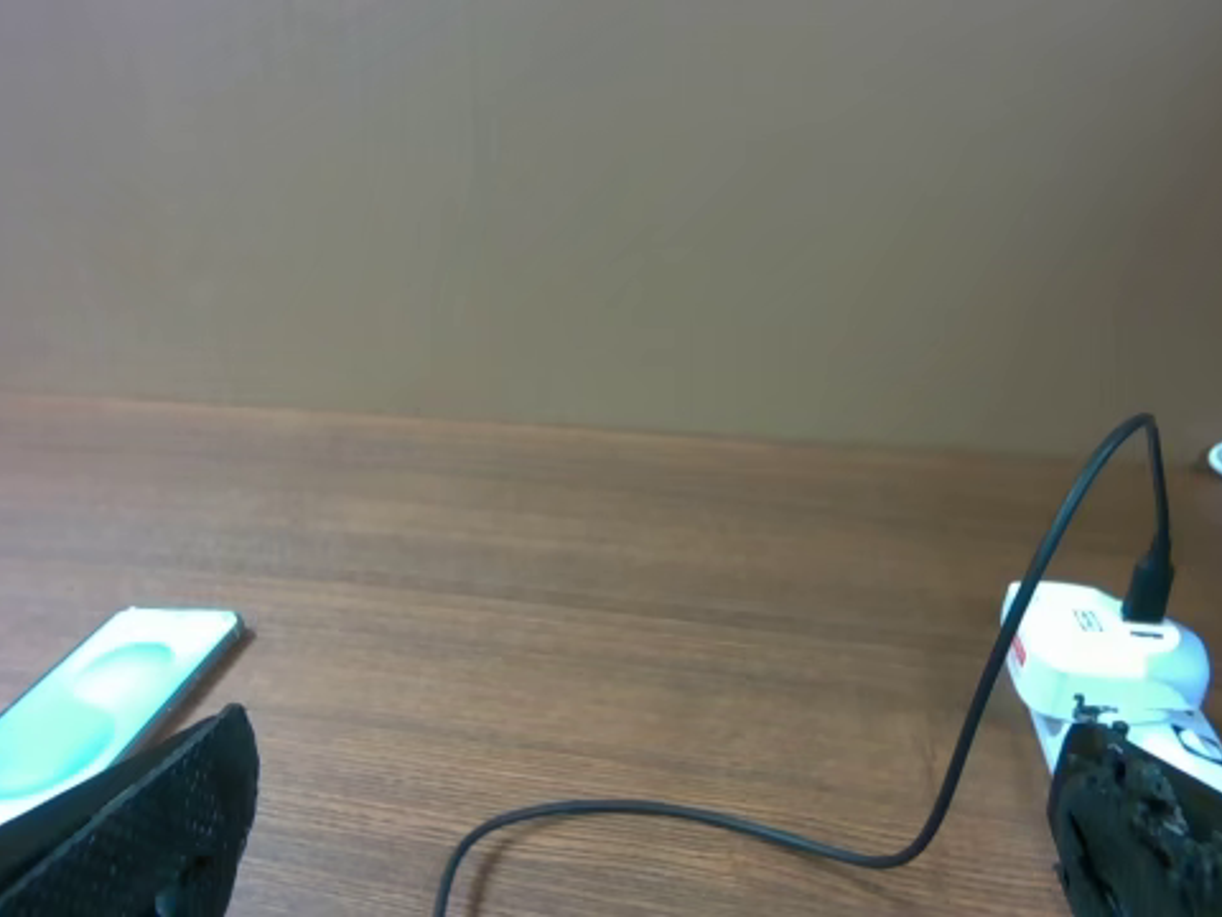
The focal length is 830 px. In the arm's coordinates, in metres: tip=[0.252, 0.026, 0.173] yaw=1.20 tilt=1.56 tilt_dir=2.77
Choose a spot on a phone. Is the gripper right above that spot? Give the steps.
Phone: pixel (80, 722)
Spot straight below the gripper: below the picture
Error right in the picture ≈ -0.242 m
Error up in the picture ≈ 0.191 m
Picture right, in the arm's axes = (cos(yaw), sin(yaw)) = (cos(1.20), sin(1.20)) = (0.362, 0.932)
Picture up, in the arm's axes = (-sin(yaw), cos(yaw)) = (-0.932, 0.362)
Move = error right × picture right + error up × picture up = -0.242 × (0.362, 0.932) + 0.191 × (-0.932, 0.362) = (-0.266, -0.156) m
New position = tip + move = (0.252, 0.026) + (-0.266, -0.156) = (-0.014, -0.130) m
Distance to move = √((-0.266)² + (-0.156)²) = 0.308 m
Lined up (within 0.02 m)? 0.308 ≥ 0.02, so no
